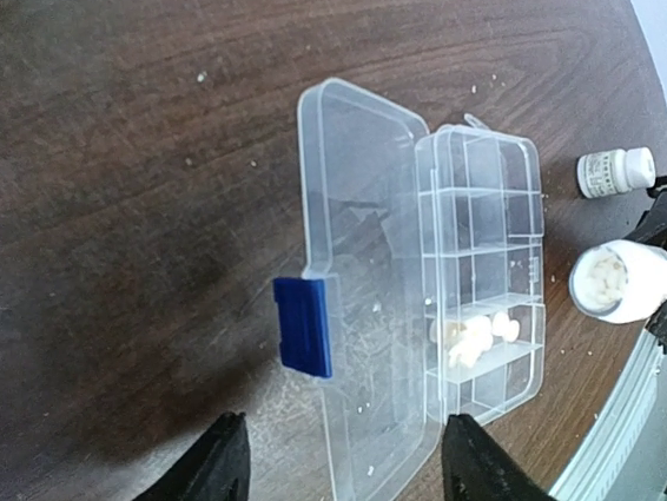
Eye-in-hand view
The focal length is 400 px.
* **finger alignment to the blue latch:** left: 1 centimetre, up: 3 centimetres
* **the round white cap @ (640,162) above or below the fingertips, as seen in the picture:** above
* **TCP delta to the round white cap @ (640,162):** right: 18 centimetres, up: 4 centimetres, forward: 14 centimetres
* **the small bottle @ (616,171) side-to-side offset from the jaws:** right: 17 centimetres
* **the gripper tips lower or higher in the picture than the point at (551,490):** higher
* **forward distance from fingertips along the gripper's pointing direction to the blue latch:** 2 centimetres
